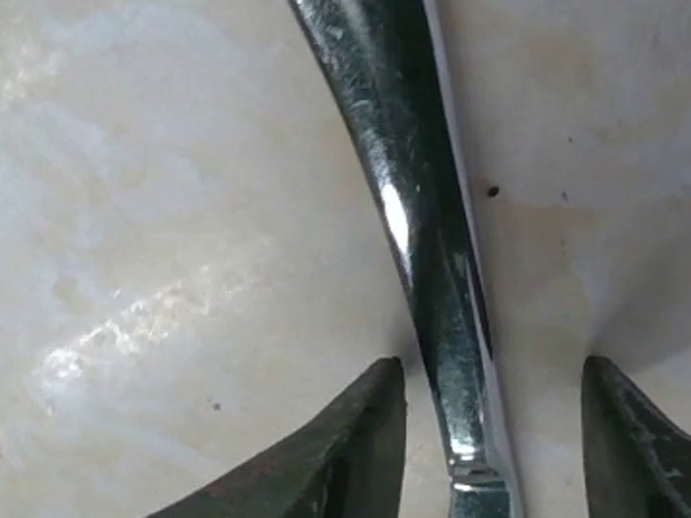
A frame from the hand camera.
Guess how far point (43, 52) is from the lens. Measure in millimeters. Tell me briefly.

Along the camera's viewing axis, point (43, 52) is 127 mm out.

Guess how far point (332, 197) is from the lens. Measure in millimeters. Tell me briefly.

Along the camera's viewing axis, point (332, 197) is 132 mm out.

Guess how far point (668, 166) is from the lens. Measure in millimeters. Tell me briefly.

Along the camera's viewing axis, point (668, 166) is 116 mm out.

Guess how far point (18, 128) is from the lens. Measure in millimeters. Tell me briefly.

Along the camera's viewing axis, point (18, 128) is 137 mm out.

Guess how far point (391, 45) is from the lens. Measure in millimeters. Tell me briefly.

Along the camera's viewing axis, point (391, 45) is 111 mm out.

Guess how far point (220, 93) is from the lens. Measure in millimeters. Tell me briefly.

Along the camera's viewing axis, point (220, 93) is 125 mm out.

